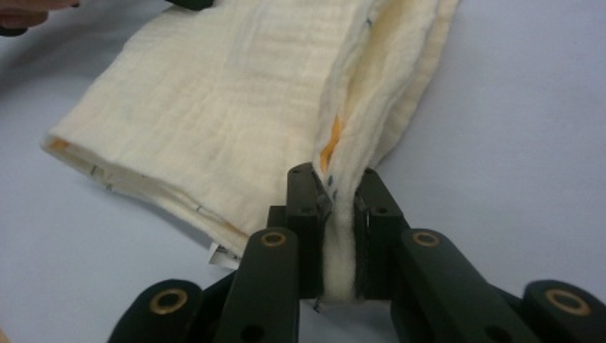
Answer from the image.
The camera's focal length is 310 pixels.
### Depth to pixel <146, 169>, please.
0.106 m.

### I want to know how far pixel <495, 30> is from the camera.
That's 0.130 m.

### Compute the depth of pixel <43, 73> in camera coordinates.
I'd estimate 0.205 m.

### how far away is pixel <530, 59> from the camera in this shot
About 0.121 m.

